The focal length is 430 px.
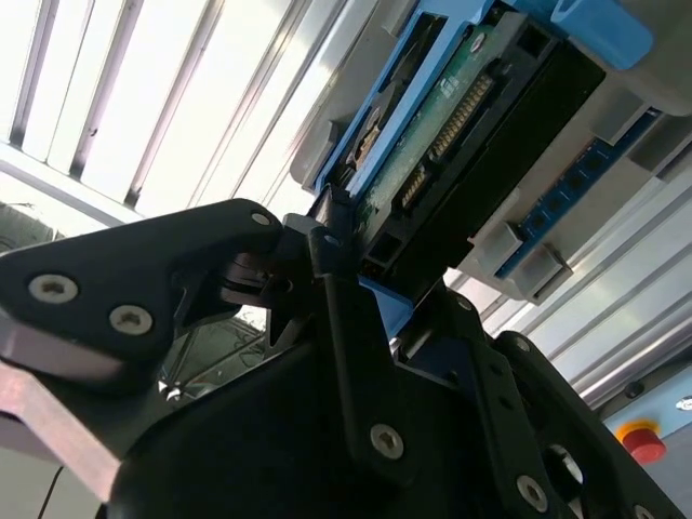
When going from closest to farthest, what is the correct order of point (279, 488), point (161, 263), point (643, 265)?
point (279, 488) < point (161, 263) < point (643, 265)

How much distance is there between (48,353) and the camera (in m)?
0.061

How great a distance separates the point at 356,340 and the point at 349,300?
0.47 inches

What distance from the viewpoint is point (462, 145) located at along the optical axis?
10.4 centimetres

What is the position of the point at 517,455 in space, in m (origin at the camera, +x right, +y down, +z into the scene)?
(0.031, 0.035, 0.075)

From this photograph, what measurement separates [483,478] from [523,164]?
7.0cm

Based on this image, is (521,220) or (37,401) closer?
(37,401)

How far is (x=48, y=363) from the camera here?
0.062 metres

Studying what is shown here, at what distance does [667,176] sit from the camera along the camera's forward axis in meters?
0.254

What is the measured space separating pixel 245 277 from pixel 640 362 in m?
0.402

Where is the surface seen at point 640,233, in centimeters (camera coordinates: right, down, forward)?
(21.6, -1.8, 30.9)

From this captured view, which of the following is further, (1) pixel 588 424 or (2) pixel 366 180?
(2) pixel 366 180

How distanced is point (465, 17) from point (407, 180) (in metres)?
0.048

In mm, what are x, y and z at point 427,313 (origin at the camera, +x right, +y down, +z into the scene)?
(25, 16, 127)

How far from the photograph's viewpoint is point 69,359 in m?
0.061

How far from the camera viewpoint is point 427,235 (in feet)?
0.374

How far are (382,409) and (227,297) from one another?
5.0 centimetres

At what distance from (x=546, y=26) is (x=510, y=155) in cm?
2.8

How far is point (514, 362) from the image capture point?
11.4 cm

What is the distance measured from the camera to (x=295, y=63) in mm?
257

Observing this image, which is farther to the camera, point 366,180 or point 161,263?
point 366,180

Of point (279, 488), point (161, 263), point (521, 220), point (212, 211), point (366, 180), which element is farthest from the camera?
point (521, 220)

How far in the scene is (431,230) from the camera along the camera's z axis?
4.46 inches
